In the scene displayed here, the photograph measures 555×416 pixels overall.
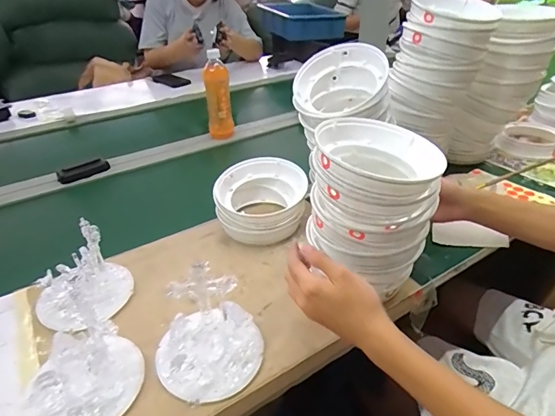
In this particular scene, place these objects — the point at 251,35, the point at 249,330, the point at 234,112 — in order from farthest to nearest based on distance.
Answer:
the point at 251,35 > the point at 234,112 > the point at 249,330

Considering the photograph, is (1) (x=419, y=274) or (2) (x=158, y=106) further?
(2) (x=158, y=106)

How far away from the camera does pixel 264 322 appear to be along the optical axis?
1.843ft

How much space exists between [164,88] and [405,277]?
1157 millimetres

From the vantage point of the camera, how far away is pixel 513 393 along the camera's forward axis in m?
0.61

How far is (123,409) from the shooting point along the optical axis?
0.45 metres

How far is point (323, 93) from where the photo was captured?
2.381 feet

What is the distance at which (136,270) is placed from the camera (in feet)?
2.14

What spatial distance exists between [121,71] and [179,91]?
1.042 feet

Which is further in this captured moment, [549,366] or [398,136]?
[549,366]

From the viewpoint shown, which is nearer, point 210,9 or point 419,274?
point 419,274

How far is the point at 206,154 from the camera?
40.06 inches

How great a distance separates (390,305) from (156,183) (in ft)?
2.13

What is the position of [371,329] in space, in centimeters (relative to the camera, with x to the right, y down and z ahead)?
(9.2, 11.8, 39.3)

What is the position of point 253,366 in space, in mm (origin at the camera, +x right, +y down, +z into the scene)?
(-29, 193, 492)

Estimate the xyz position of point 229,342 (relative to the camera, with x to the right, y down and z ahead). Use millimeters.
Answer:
(-61, 170, 508)

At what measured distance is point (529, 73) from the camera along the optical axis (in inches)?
30.15

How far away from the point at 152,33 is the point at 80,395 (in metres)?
1.26

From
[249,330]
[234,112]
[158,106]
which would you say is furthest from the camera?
[234,112]

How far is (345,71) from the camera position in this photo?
72.1cm

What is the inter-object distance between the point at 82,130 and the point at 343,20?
1.04 metres

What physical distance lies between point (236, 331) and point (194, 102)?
965 mm

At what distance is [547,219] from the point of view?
598mm
